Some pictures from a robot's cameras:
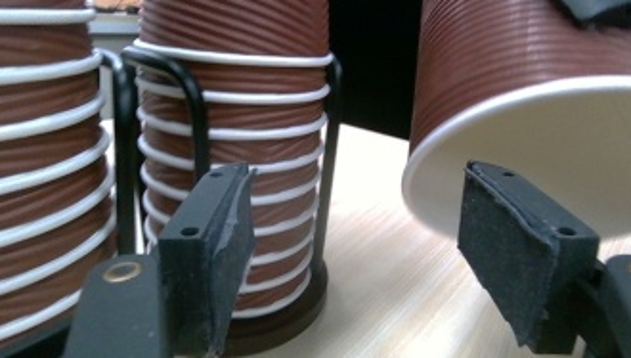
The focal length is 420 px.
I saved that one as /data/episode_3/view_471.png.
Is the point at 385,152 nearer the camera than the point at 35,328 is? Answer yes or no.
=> No
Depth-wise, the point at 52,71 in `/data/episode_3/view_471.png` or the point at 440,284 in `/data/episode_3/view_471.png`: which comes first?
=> The point at 52,71 in `/data/episode_3/view_471.png`
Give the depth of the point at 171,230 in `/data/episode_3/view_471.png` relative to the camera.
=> ~77 millimeters
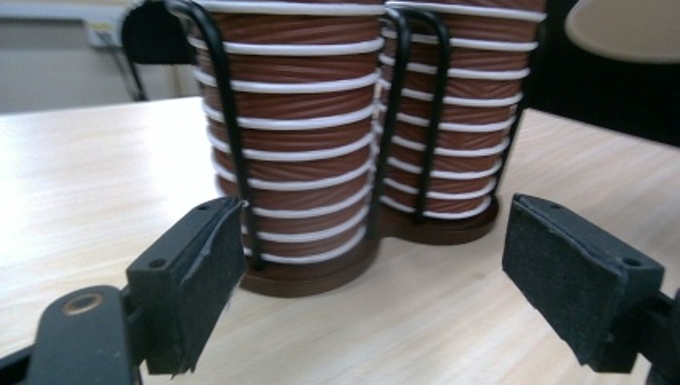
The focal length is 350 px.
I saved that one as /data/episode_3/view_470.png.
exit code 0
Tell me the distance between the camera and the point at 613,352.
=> ~67 millimeters
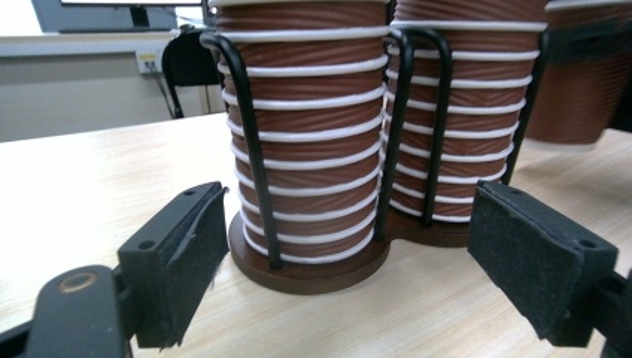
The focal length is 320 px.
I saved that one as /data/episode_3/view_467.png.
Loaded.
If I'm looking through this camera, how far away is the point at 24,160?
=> ~353 millimeters
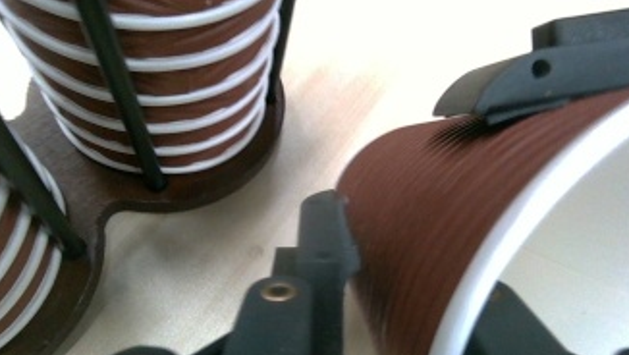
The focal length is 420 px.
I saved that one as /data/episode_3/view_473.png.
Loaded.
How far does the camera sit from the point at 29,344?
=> ~131 millimeters
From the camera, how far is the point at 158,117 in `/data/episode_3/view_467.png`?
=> ~1472 millimeters
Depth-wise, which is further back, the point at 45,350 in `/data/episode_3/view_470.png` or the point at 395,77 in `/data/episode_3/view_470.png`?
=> The point at 395,77 in `/data/episode_3/view_470.png`
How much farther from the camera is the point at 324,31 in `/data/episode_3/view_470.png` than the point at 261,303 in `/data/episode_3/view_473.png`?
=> 63 millimeters
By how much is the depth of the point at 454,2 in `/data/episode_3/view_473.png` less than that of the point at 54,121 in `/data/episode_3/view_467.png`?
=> 1003 millimeters
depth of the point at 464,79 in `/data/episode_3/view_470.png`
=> ~180 millimeters
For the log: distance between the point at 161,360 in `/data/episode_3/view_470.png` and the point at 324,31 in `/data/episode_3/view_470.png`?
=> ~115 millimeters
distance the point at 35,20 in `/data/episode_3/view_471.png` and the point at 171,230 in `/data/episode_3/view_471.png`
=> ~72 millimeters
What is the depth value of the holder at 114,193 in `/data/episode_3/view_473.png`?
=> ~162 millimeters
